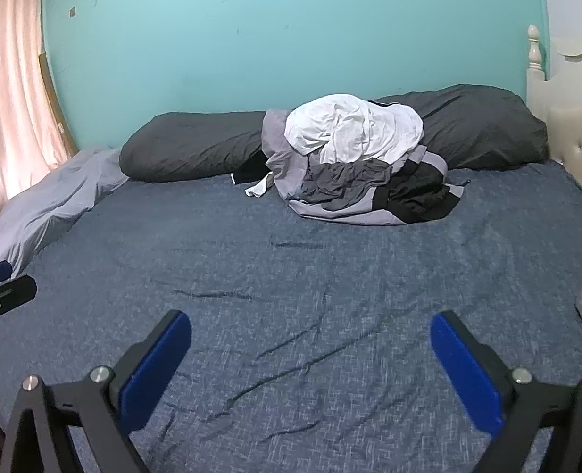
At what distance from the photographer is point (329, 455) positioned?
30.7 centimetres

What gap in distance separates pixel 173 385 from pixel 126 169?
107.0 centimetres

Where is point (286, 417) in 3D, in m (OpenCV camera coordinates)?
(-0.010, 0.265, 0.366)

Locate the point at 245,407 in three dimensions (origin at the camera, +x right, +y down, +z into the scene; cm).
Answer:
(-7.5, 26.3, 39.0)

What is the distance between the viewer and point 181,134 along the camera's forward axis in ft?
3.619

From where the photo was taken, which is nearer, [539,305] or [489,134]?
[539,305]

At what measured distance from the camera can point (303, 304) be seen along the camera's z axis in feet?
1.751

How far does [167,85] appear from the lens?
3.980 ft

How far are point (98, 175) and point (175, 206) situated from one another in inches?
23.24

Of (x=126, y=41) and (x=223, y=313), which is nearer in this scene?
(x=223, y=313)

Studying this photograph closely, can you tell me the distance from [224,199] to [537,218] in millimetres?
951

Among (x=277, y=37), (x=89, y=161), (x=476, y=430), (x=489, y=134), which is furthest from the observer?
(x=89, y=161)

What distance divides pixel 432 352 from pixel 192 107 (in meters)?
1.379

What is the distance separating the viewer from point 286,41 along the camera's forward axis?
100.7 centimetres

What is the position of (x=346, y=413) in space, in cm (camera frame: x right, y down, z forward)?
(7.5, 25.5, 35.6)

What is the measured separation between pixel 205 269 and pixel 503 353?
634 mm

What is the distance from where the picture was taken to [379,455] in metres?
0.291

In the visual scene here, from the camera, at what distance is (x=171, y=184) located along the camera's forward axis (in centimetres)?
110.1

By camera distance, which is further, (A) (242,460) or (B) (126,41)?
(B) (126,41)

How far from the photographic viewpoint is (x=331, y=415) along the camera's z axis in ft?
1.174

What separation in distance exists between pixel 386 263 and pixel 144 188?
40.29 inches

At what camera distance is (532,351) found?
32.6 centimetres

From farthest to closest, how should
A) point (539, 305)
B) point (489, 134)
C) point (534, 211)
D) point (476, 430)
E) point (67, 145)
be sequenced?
point (67, 145)
point (489, 134)
point (534, 211)
point (539, 305)
point (476, 430)
